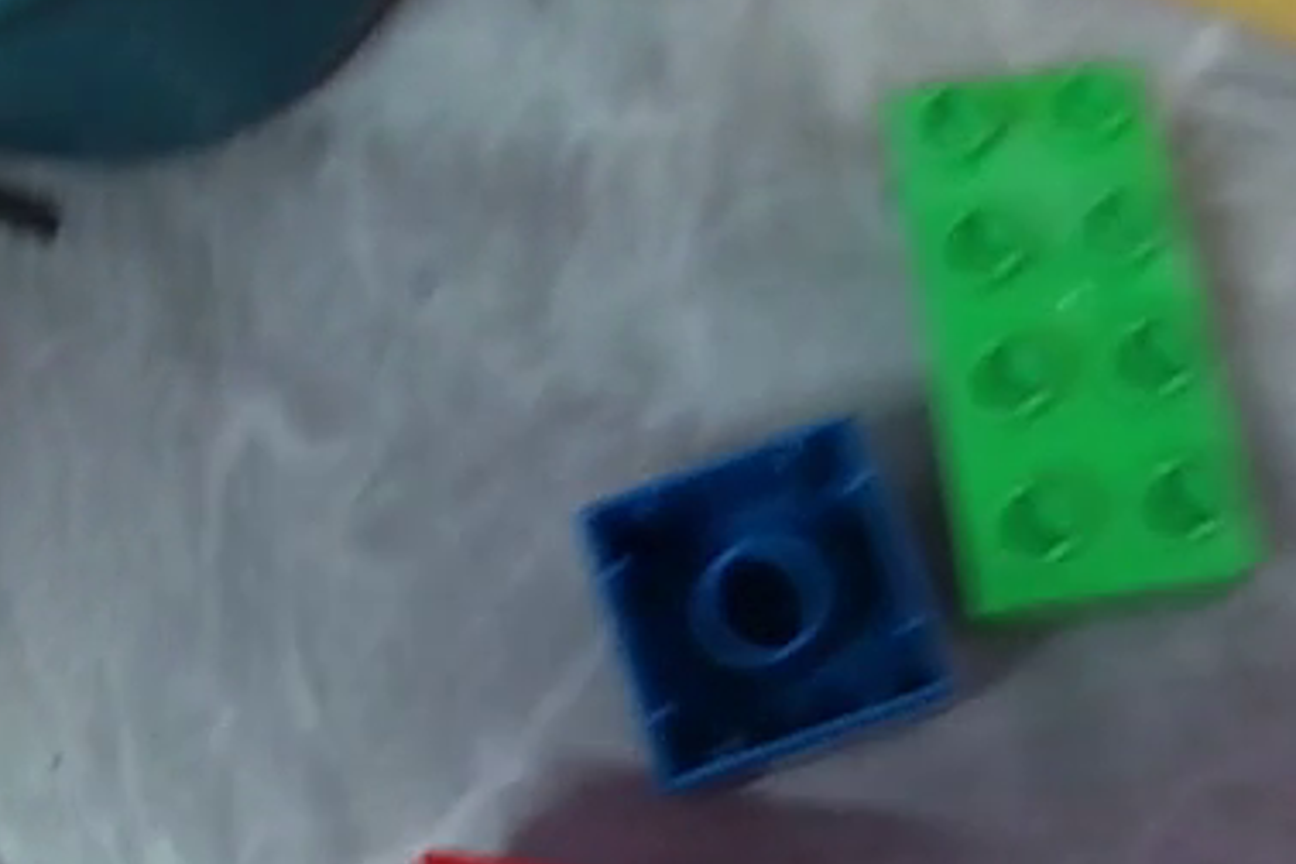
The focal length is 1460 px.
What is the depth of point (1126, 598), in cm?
15.5
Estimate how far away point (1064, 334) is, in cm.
15.4
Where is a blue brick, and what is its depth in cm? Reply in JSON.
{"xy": [759, 577], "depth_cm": 15.6}
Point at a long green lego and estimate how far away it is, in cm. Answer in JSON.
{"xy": [1092, 461], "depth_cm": 15.1}
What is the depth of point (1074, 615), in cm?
16.0
